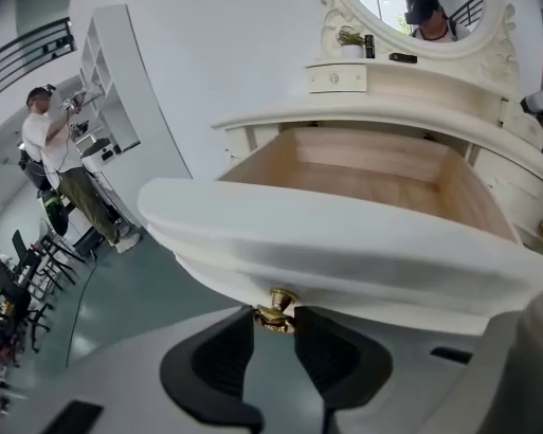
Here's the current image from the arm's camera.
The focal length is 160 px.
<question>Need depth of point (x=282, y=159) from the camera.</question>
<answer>About 0.295 m.</answer>
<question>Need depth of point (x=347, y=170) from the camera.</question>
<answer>About 0.288 m.</answer>
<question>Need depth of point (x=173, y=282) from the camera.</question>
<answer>About 0.883 m.</answer>
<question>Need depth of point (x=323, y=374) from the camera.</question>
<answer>About 0.060 m.</answer>
